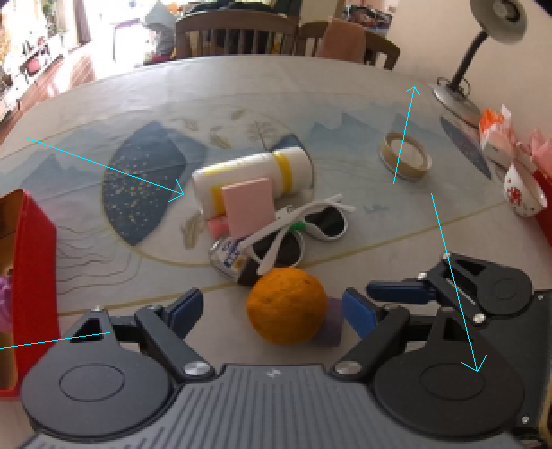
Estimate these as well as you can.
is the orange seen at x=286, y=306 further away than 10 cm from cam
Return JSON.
{"value": true}
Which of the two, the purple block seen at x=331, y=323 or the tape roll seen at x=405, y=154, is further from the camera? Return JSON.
{"value": "tape roll"}
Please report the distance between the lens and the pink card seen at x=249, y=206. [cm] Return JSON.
{"value_cm": 20.3}
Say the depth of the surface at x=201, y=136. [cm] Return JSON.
{"value_cm": 29.7}
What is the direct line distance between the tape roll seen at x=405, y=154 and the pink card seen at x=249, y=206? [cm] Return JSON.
{"value_cm": 23.9}
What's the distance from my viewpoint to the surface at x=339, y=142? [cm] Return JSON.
{"value_cm": 32.5}
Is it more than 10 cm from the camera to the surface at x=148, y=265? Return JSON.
{"value": true}
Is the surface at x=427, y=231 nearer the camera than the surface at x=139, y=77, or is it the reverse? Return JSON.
{"value": "surface at x=427, y=231"}
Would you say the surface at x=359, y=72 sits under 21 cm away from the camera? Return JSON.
{"value": false}
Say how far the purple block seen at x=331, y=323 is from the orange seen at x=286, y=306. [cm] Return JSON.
{"value_cm": 5.6}
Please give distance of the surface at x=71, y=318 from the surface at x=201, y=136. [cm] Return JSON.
{"value_cm": 24.8}
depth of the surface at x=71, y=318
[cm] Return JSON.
{"value_cm": 16.4}
